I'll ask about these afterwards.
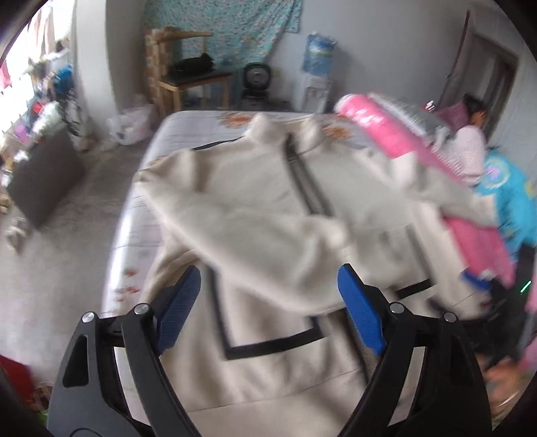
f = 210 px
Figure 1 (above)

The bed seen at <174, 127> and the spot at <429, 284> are fifty-eight centimetres apart.
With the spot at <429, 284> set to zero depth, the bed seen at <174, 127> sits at twenty-one centimetres.
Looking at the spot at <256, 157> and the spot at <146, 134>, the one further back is the spot at <146, 134>.
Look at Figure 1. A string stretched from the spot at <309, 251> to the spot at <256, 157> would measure twenty centimetres.
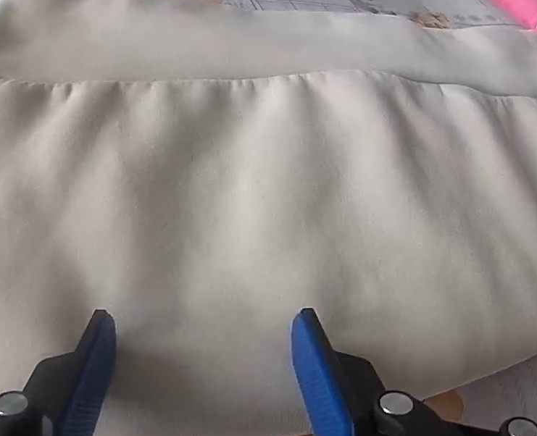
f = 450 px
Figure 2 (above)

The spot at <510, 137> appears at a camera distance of twenty-two centimetres.
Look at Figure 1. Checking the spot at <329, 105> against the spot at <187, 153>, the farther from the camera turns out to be the spot at <329, 105>.
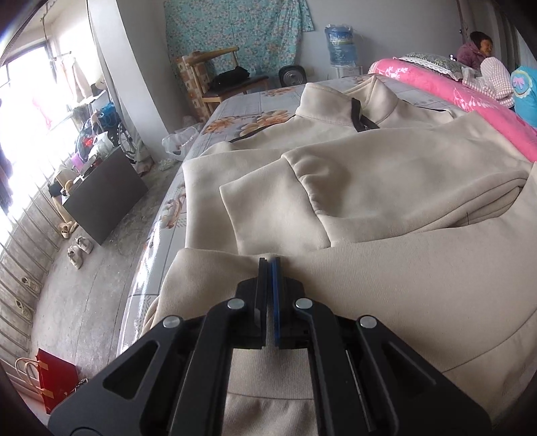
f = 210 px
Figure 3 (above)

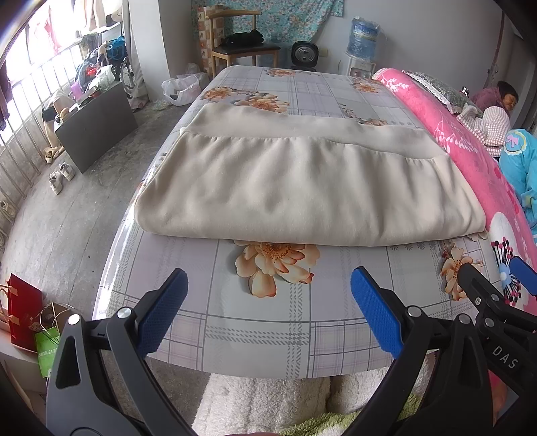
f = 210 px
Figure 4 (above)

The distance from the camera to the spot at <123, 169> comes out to ninety-seven centimetres.
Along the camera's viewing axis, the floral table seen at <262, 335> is seventeen centimetres out.
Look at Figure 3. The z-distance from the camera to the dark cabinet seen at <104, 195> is one hundred one centimetres.
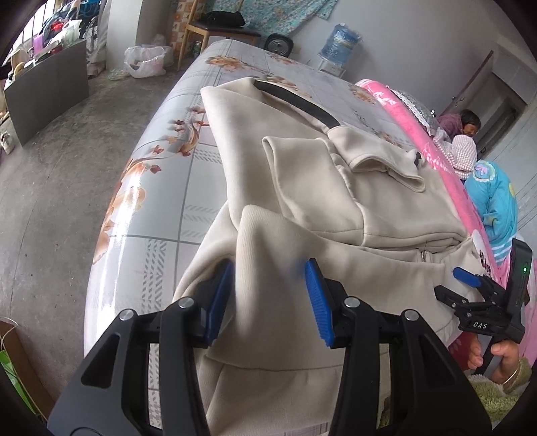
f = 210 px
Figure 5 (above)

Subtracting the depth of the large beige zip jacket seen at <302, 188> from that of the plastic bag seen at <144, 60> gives seventy-four centimetres.
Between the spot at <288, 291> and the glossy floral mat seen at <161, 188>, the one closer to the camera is the spot at <288, 291>.
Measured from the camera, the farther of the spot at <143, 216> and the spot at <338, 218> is the spot at <338, 218>.
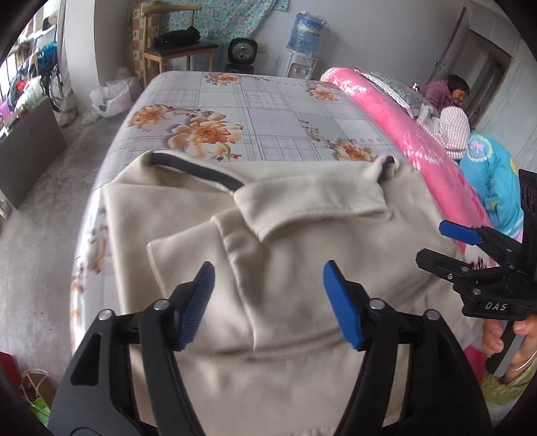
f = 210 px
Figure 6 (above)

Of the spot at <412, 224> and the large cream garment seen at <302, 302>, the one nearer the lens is the large cream garment seen at <302, 302>.
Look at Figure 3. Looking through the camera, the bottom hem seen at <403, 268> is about eleven centimetres away.
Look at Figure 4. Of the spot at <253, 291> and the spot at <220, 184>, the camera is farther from the spot at <220, 184>.
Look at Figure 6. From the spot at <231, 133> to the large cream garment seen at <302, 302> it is twenty-seven centimetres.
